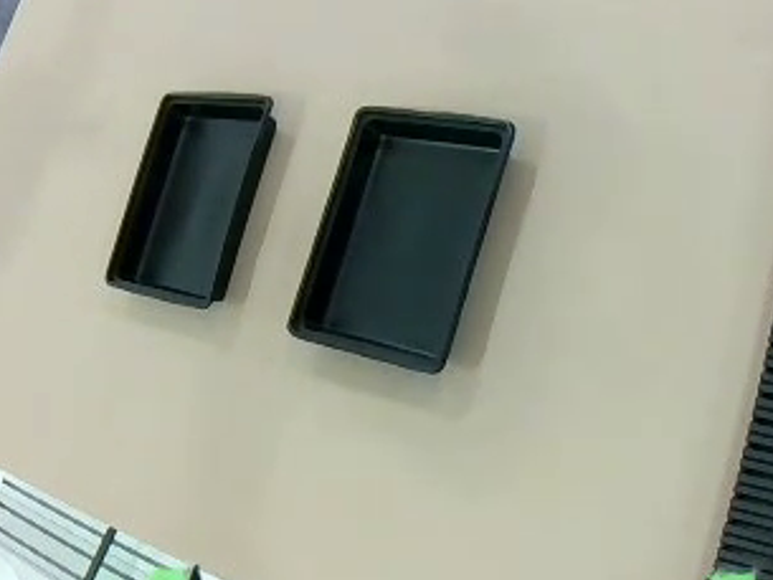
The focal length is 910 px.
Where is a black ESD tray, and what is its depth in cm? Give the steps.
Pixel: (198, 176)
Edge pixels: (161, 298), (223, 94)
Size in pixels = sqrt((223 - 161)^2 + (298 - 94)^2) = 213 px
True size: about 19.2 cm
Distance = focal length * true size / size in pixels = 910 * 19.2 / 213 = 82.0 cm
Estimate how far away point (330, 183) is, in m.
0.735
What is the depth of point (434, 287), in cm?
67.1
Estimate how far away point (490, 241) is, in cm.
66.0
